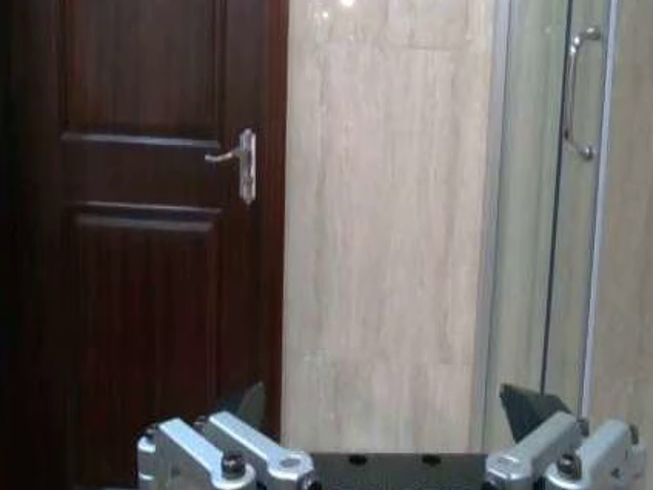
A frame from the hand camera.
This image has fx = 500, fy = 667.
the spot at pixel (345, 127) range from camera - 1.215m
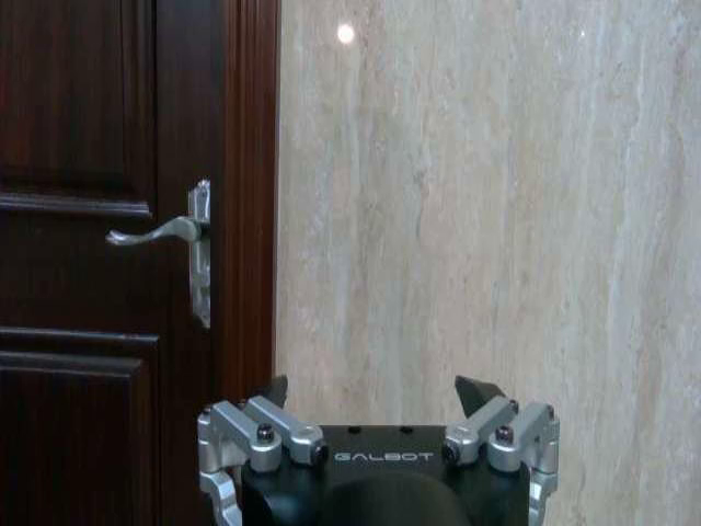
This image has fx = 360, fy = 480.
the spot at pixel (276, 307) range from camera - 0.374m
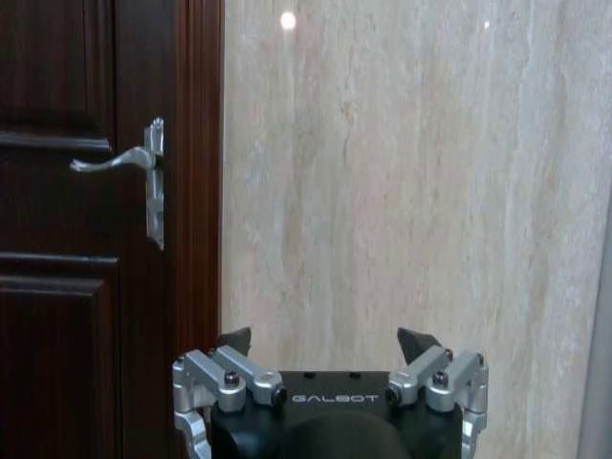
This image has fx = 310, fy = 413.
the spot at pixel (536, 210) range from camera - 0.392m
